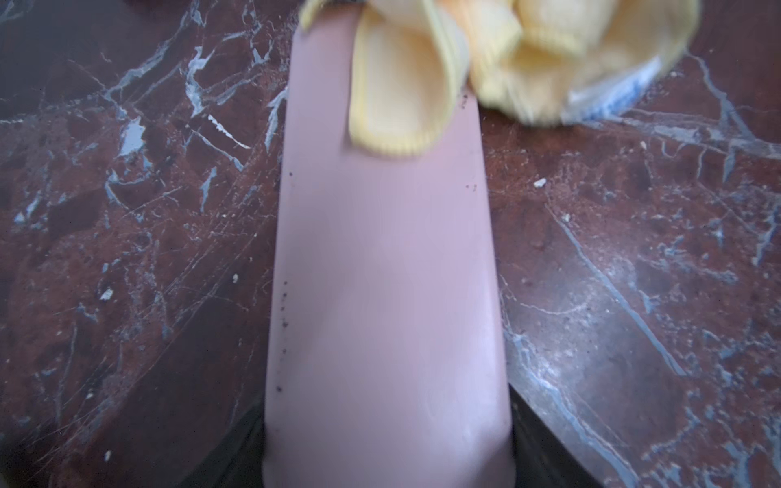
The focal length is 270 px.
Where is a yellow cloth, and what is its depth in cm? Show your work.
Pixel: (557, 62)
Edges: (352, 77), (655, 77)
Apparent size = 655 − 352 = 303 px
Actual size ≈ 10.7 cm
Depth = focal length × actual size / apparent size = 270 × 10.7 / 303 = 9.5 cm
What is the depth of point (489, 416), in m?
0.073
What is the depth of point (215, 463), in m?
0.069
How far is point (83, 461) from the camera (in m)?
0.116
